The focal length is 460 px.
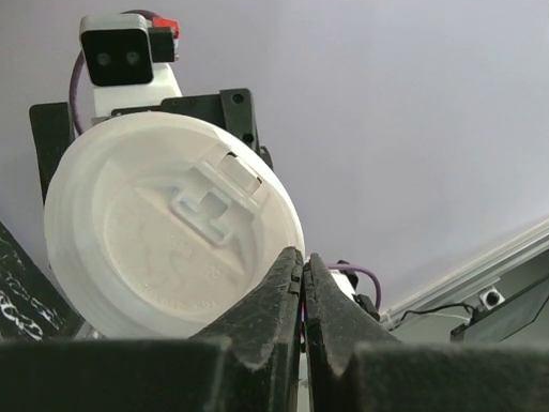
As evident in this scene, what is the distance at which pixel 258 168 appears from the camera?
15.2 cm

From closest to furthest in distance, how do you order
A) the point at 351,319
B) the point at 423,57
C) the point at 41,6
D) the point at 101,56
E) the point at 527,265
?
1. the point at 351,319
2. the point at 101,56
3. the point at 41,6
4. the point at 423,57
5. the point at 527,265

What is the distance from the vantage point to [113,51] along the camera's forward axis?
310 mm

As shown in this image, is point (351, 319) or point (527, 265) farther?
point (527, 265)

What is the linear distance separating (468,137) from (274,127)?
34.3cm

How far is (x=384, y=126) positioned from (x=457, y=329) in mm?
358

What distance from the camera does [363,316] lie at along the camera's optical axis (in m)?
0.09

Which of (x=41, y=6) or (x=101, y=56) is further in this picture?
(x=41, y=6)

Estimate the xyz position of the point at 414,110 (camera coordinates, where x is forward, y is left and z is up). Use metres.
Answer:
(0.773, -0.240, 0.162)

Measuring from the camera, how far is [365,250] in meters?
0.84

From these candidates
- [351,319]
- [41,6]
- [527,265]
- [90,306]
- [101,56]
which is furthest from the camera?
[527,265]

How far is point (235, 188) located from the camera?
0.15m

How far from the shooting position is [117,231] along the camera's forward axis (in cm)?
16.1

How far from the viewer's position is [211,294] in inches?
6.49

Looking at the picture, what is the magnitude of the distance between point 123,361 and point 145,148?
122mm

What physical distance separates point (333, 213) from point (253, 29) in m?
0.33

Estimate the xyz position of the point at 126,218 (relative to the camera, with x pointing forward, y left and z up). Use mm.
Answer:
(160, 49, -4)

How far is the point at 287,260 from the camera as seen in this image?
0.13m

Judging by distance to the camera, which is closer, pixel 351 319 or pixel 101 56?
pixel 351 319

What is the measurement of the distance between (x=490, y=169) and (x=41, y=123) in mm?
752

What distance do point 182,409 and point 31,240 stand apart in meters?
0.83

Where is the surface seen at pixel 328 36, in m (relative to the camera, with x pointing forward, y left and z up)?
(0.730, -0.086, 0.269)

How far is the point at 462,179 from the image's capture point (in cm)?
81.5
